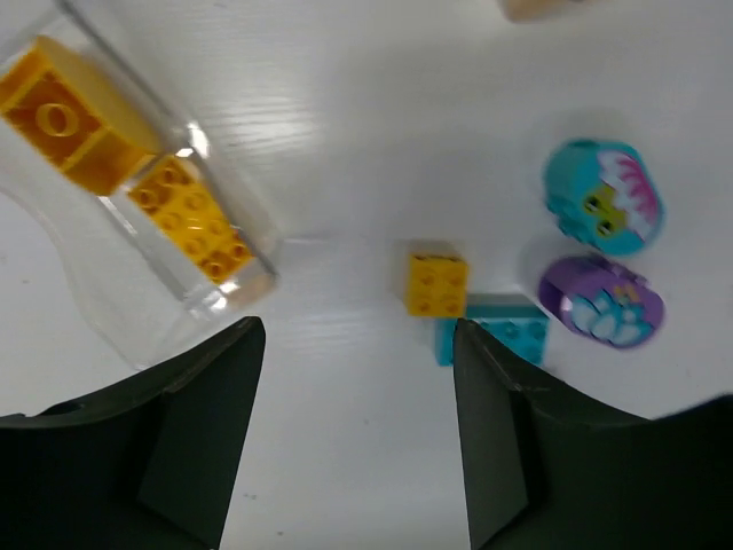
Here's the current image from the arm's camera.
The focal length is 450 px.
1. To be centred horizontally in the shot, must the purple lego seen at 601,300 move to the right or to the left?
left
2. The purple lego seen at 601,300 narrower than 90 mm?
yes
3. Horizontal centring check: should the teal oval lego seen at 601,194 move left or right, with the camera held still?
left
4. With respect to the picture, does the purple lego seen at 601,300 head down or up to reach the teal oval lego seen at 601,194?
up
